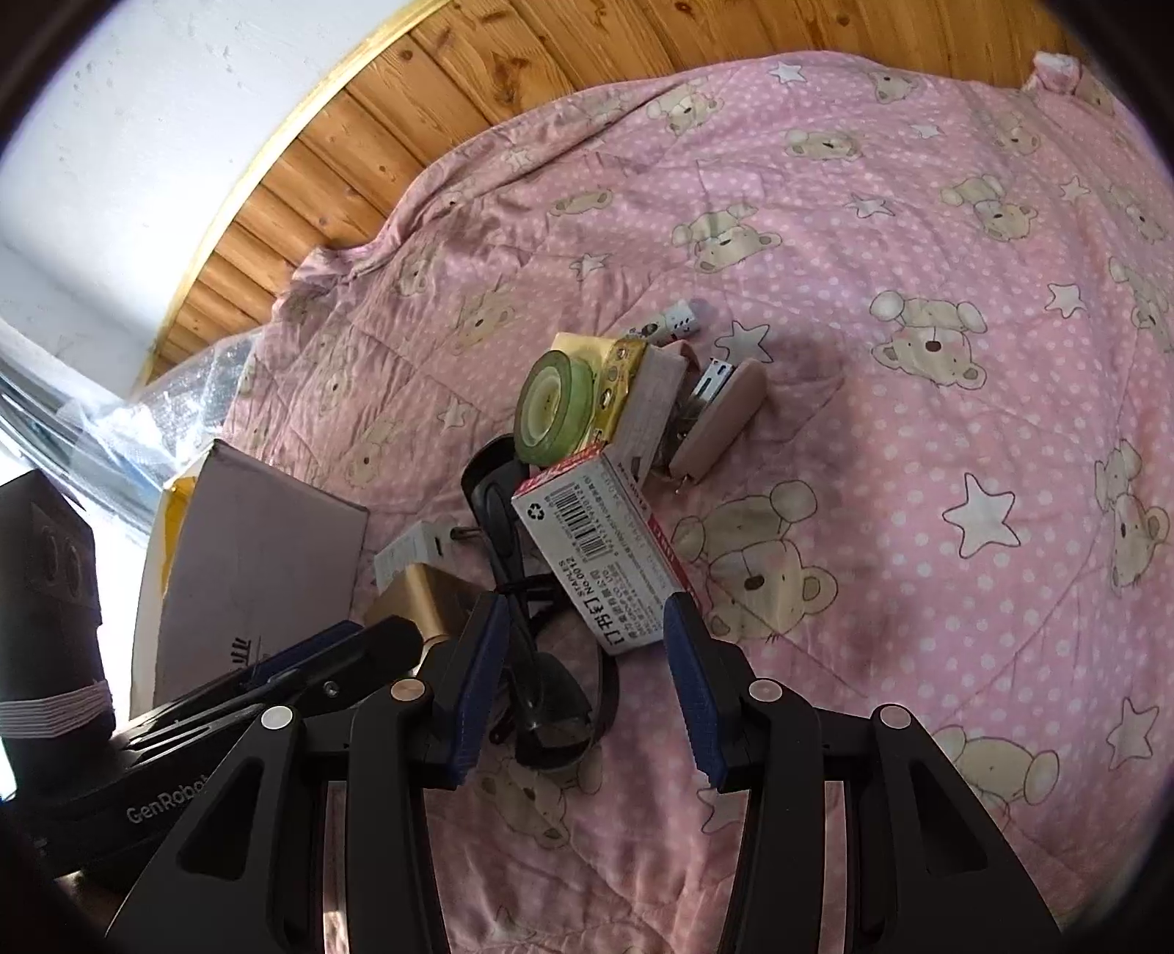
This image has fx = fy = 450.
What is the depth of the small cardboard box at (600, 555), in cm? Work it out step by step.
True span ≈ 4.0 cm
Edges: (559, 581), (657, 521)
Span in pixels = √((657 - 559)² + (581 - 521)²) = 115 px
Depth = focal length · true span / span in pixels = 450 · 4.0 / 115 = 15.7 cm
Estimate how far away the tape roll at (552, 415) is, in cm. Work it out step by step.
True span ≈ 4.5 cm
Edges: (536, 465), (570, 357)
Span in pixels = √((570 - 536)² + (465 - 357)²) = 113 px
Depth = focal length · true span / span in pixels = 450 · 4.5 / 113 = 17.9 cm
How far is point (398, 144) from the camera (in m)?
0.347
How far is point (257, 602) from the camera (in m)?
0.206
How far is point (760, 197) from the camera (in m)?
0.220
